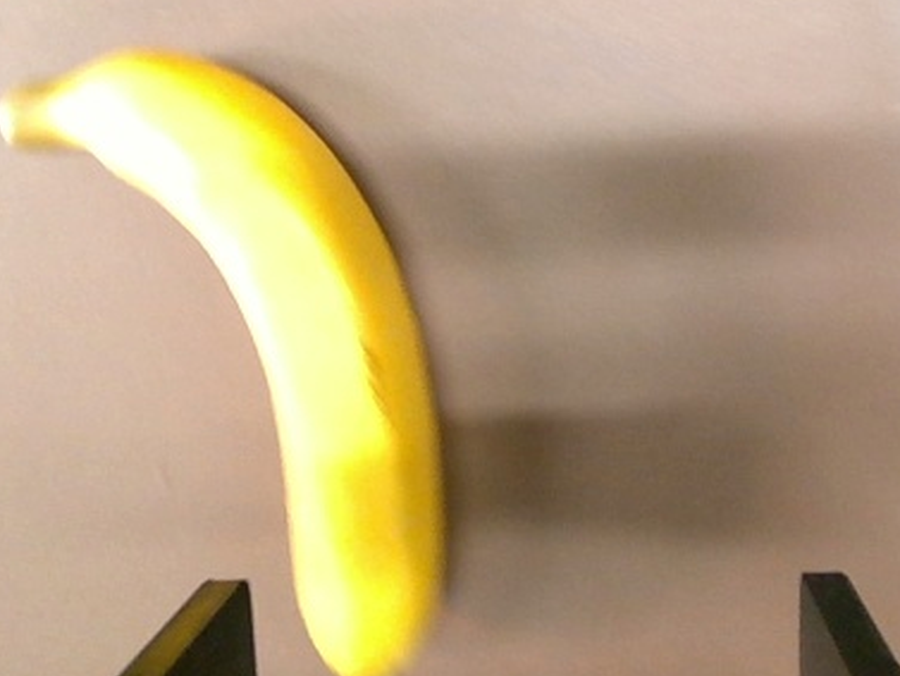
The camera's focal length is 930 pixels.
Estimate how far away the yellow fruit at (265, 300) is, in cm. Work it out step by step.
Real span ≈ 17.0 cm
Endpoints: (115, 53), (440, 587)
Span in the image = √((440 - 115)² + (587 - 53)²) = 625 px
Depth = focal length · real span / span in the image = 930 · 17.0 / 625 = 25.3 cm
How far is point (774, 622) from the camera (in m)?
0.27
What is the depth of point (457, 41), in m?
0.24
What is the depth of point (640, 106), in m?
0.24
